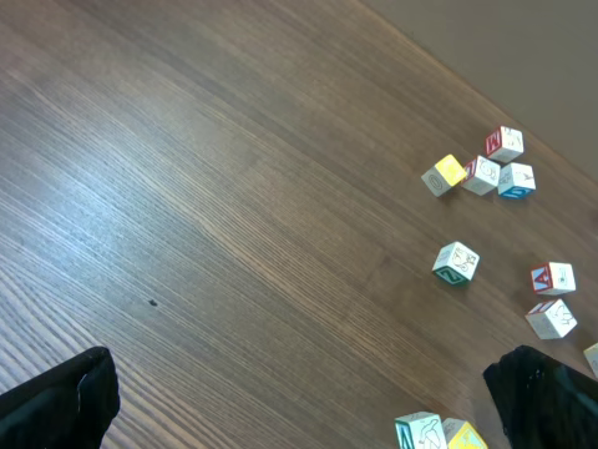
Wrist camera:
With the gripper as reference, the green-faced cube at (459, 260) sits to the right.
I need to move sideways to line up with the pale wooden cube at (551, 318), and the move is 10in right.
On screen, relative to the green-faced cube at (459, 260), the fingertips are lower.
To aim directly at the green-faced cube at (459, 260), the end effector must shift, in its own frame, down.
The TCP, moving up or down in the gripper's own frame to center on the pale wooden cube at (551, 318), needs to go 8in down.
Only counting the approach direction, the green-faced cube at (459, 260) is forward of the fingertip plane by 11in.
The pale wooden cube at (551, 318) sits 16in from the camera.
